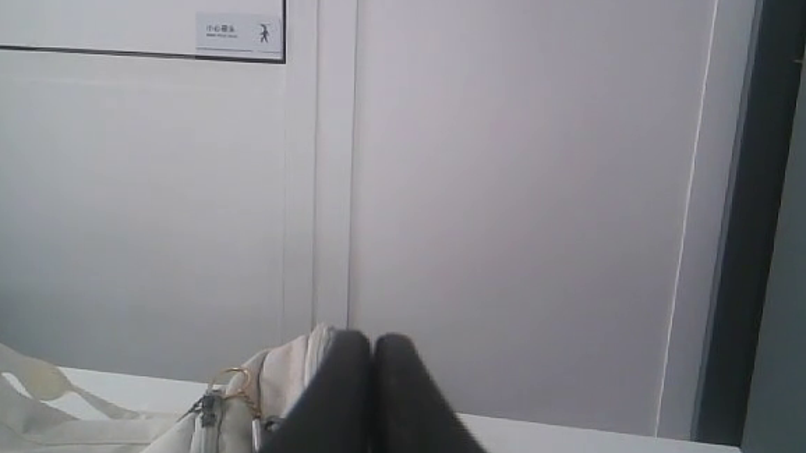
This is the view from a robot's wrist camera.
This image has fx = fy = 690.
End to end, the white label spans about 14.7 centimetres.
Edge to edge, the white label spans 6.8 centimetres.
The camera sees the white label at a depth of 115.4 centimetres.
